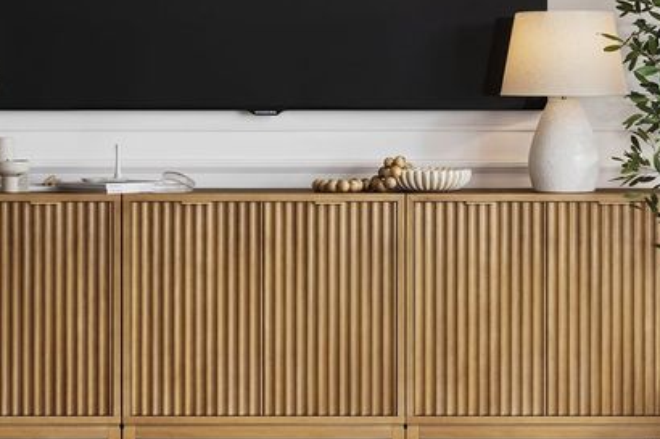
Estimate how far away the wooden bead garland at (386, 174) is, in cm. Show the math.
Edge pixels: (367, 190), (410, 163)
Physical size ≈ 14.7 cm
Size in the image = √((410 - 367)² + (190 - 163)²) = 51 px
Focal length ≈ 1380 px
Distance from the camera = focal length × physical size / size in the image = 1380 × 14.7 / 51 = 397.8 cm
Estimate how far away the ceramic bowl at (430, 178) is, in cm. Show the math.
Edge pixels: (397, 179), (471, 179)
Physical size ≈ 20.9 cm
Size in the image = 471 - 397 = 74 px
Distance from the camera = focal length × physical size / size in the image = 1380 × 20.9 / 74 = 389.8 cm
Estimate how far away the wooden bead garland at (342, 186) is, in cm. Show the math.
Edge pixels: (311, 186), (367, 185)
Physical size ≈ 16.2 cm
Size in the image = √((367 - 311)² + (186 - 185)²) = 56 px
Distance from the camera = focal length × physical size / size in the image = 1380 × 16.2 / 56 = 399.2 cm
